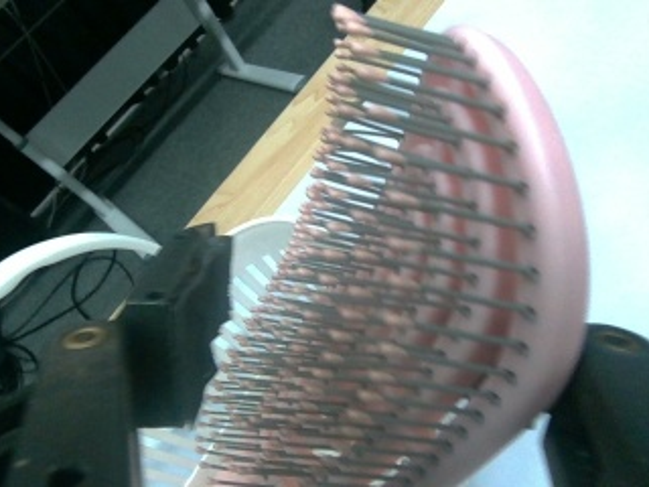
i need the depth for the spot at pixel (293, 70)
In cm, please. 162.2 cm
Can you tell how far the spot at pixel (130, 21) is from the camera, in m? 1.550 m
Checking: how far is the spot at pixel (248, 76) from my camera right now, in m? 1.645 m
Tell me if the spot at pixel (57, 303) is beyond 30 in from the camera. Yes
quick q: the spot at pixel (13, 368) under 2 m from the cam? Yes
